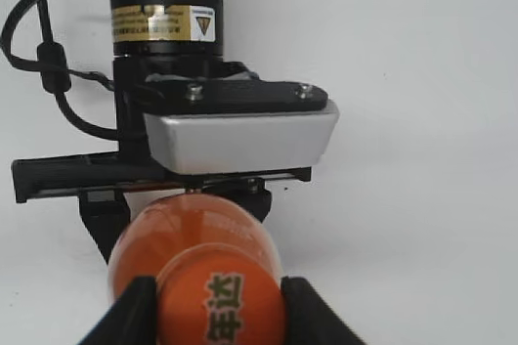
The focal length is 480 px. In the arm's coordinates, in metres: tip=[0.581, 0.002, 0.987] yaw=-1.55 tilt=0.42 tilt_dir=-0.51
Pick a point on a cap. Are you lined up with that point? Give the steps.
Cap: pixel (221, 328)
Spot straight below the gripper: (221, 318)
Offset right in the image ≈ -0.004 m
Offset up in the image ≈ 0.002 m
Image right, in the arm's axes = (cos(yaw), sin(yaw)) = (cos(-1.55), sin(-1.55)) = (0.021, -1.000)
Image up, in the arm's axes = (-sin(yaw), cos(yaw)) = (1.000, 0.021)
Move = offset right × image right + offset up × image up = -0.004 × (0.021, -1.000) + 0.002 × (1.000, 0.021) = (0.002, 0.004) m
New position = tip + move = (0.581, 0.002) + (0.002, 0.004) = (0.583, 0.006) m
Length of the move = √(0.002² + 0.004²) = 0.004 m
Lined up (within 0.02 m)? 0.004 < 0.02, so yes
